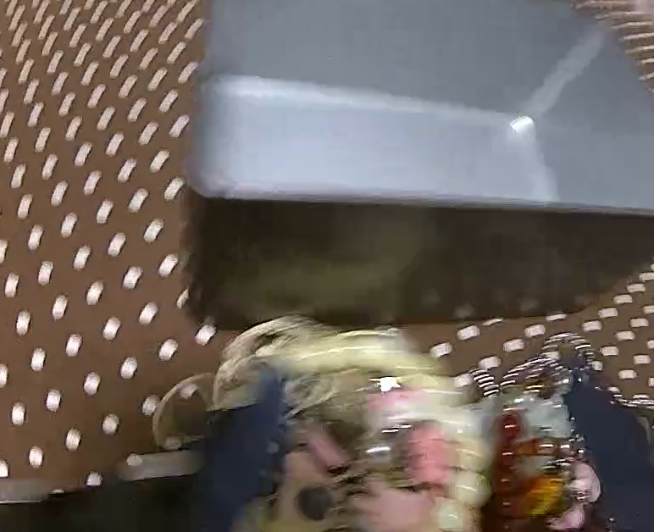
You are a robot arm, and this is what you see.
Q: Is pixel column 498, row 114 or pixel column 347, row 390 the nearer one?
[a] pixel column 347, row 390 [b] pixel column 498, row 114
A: [a]
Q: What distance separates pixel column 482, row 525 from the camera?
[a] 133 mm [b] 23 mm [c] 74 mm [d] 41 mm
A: [a]
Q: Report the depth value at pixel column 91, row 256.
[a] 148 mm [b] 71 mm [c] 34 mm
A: [a]
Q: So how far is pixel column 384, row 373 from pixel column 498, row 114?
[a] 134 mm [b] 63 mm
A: [a]
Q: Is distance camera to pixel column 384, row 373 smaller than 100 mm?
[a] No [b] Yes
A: [a]
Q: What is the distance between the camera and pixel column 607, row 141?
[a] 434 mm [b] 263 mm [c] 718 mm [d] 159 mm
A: [d]
